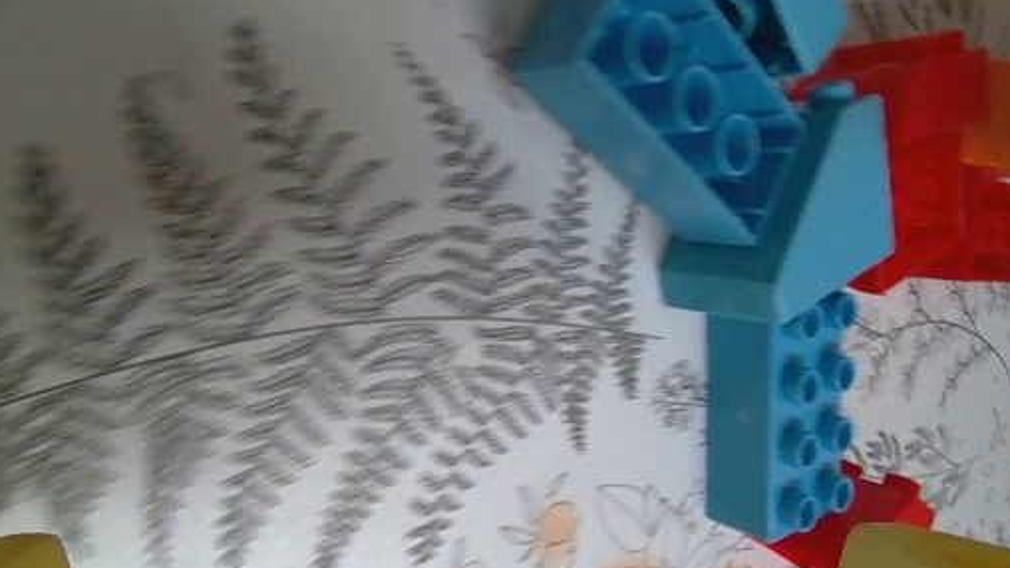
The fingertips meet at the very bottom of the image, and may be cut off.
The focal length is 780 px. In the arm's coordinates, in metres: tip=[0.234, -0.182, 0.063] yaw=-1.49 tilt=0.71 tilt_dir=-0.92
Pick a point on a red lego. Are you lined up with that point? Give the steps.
Red lego: at (891, 499)
Going straight down, the gripper lands at: (283, 459)
Gap right in the image ≈ 0.160 m
Gap up in the image ≈ -0.037 m
Image right, in the arm's axes = (cos(yaw), sin(yaw)) = (cos(-1.49), sin(-1.49)) = (0.081, -0.997)
Image up, in the arm's axes = (-sin(yaw), cos(yaw)) = (0.997, 0.081)
Move = gap right · image right + gap up · image up = 0.160 · (0.081, -0.997) + (-0.037) · (0.997, 0.081) = (-0.024, -0.163) m
New position = tip + move = (0.234, -0.182) + (-0.024, -0.163) = (0.210, -0.345) m
Length of the move = √((-0.024)² + (-0.163)²) = 0.165 m
Lined up (within 0.02 m)? 0.165 ≥ 0.02, so no
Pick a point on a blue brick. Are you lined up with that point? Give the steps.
Blue brick: at (635, 60)
Going straight down, the gripper lands at: (283, 459)
Gap right in the image ≈ 0.062 m
Gap up in the image ≈ 0.070 m
Image right, in the arm's axes = (cos(yaw), sin(yaw)) = (cos(-1.49), sin(-1.49)) = (0.081, -0.997)
Image up, in the arm's axes = (-sin(yaw), cos(yaw)) = (0.997, 0.081)
Move = gap right · image right + gap up · image up = 0.062 · (0.081, -0.997) + 0.070 · (0.997, 0.081) = (0.075, -0.056) m
New position = tip + move = (0.234, -0.182) + (0.075, -0.056) = (0.309, -0.238) m
Length of the move = √(0.075² + (-0.056)²) = 0.094 m
Lined up (within 0.02 m)? 0.094 ≥ 0.02, so no
